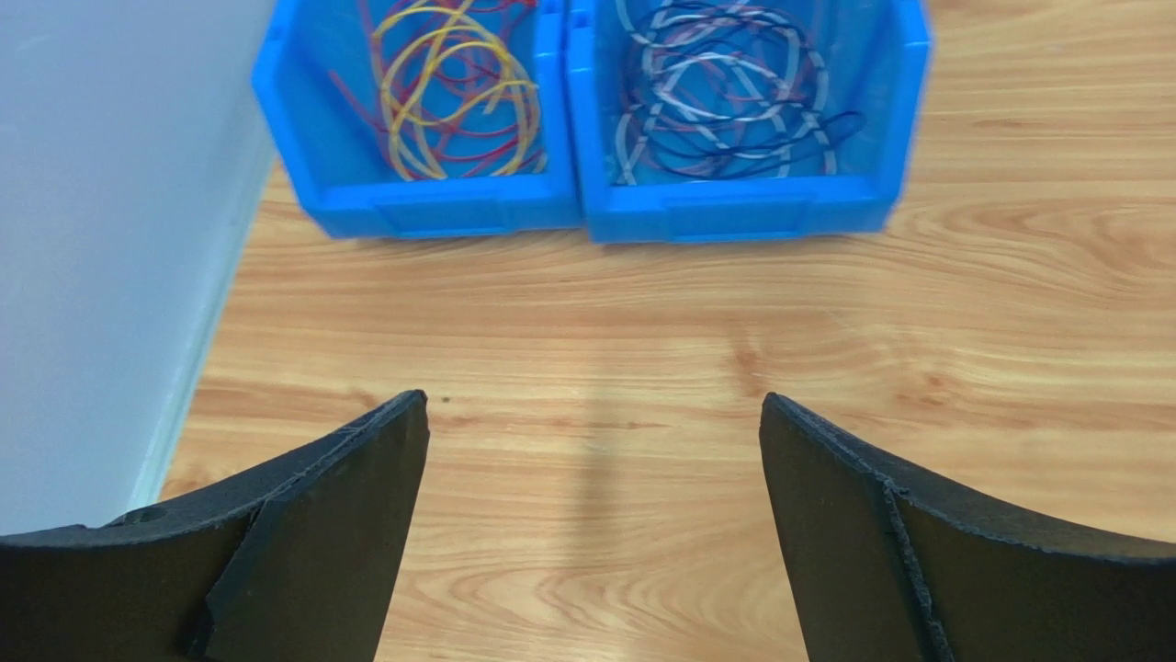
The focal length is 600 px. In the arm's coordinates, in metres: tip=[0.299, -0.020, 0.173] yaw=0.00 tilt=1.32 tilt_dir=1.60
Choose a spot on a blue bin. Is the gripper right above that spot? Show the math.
Blue bin: at (361, 200)
Spot straight below the gripper: (638, 513)
Offset right in the image ~ -0.141 m
Offset up in the image ~ 0.155 m
Image right, in the arm's axes = (cos(yaw), sin(yaw)) = (cos(0.00), sin(0.00)) = (1.000, 0.000)
Image up, in the arm's axes = (-sin(yaw), cos(yaw)) = (0.000, 1.000)
Move = offset right * image right + offset up * image up = -0.141 * (1.000, 0.000) + 0.155 * (0.000, 1.000) = (-0.141, 0.155) m
Goal = tip + move = (0.299, -0.020) + (-0.141, 0.155) = (0.158, 0.135) m
Length of the move = sqrt((-0.141)**2 + 0.155**2) = 0.210 m
Lined up (within 0.02 m)? 0.210 >= 0.02, so no
